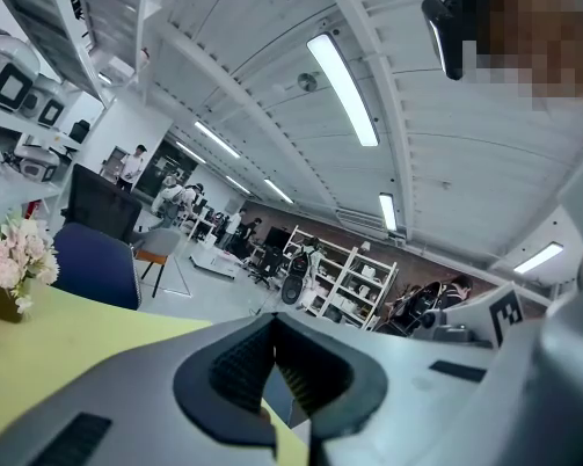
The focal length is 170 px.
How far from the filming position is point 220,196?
4.38 metres

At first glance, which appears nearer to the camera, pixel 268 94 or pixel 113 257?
pixel 113 257

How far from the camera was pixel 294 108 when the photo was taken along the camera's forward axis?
7.059 ft

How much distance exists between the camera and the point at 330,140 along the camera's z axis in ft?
8.21

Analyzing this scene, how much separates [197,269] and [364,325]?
337.5 cm

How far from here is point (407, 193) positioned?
2328mm

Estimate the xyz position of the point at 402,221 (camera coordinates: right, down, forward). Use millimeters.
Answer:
(2448, -227, 3589)

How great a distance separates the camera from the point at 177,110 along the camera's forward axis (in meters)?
2.97

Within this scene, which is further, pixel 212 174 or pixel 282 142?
pixel 212 174

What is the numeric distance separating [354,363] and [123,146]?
208.78 inches

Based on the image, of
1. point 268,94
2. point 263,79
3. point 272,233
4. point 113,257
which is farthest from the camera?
point 272,233

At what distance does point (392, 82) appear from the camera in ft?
3.80

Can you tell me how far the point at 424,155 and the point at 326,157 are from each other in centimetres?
159.3

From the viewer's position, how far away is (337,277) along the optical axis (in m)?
4.18

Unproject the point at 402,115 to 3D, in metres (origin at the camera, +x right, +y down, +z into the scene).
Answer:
(1.174, -1.181, 1.462)

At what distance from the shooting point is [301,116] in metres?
2.26

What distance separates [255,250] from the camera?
15.095 feet

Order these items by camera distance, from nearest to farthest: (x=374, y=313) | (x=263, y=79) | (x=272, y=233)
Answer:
(x=263, y=79), (x=374, y=313), (x=272, y=233)

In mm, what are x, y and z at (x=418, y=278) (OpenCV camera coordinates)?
(2713, 969, 3316)

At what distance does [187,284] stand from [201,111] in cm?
359.8

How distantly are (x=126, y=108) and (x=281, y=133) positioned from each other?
3.88m

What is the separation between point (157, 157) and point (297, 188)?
156.76 inches
